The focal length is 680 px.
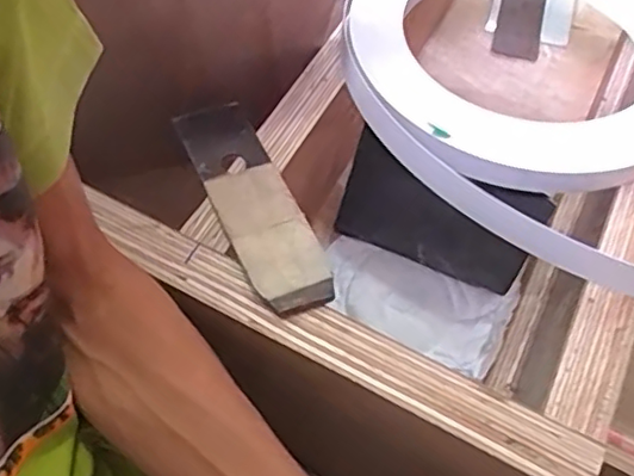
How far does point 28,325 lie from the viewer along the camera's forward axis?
28.4 centimetres

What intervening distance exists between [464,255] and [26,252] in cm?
38.6

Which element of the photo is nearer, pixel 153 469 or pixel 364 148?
pixel 153 469

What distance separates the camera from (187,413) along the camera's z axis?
13.95 inches

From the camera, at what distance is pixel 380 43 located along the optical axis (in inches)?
20.06

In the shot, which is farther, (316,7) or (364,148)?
(364,148)

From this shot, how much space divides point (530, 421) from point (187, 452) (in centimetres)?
18.7

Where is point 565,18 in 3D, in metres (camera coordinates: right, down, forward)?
(0.279, -0.248, 0.807)

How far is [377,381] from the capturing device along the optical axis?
38.4 centimetres

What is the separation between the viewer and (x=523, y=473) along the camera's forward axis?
36.5 cm

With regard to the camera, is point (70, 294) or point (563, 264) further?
point (563, 264)

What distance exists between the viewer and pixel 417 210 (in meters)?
0.576

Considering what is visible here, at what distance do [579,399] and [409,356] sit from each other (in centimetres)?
9.6

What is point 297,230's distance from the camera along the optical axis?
16.88 inches

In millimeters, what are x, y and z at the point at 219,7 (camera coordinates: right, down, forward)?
(-67, -156, 460)

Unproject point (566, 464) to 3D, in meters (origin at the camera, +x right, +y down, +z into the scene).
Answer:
(0.131, 0.120, 0.369)

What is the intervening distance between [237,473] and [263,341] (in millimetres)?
76

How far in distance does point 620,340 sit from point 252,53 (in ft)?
1.040

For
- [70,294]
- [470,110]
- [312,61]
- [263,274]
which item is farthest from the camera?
[312,61]

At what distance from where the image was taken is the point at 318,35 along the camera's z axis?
519mm

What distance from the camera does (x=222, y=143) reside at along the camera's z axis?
0.471 m

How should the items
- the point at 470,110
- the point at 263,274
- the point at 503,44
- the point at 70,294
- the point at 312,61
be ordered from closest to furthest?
the point at 70,294 < the point at 263,274 < the point at 470,110 < the point at 312,61 < the point at 503,44
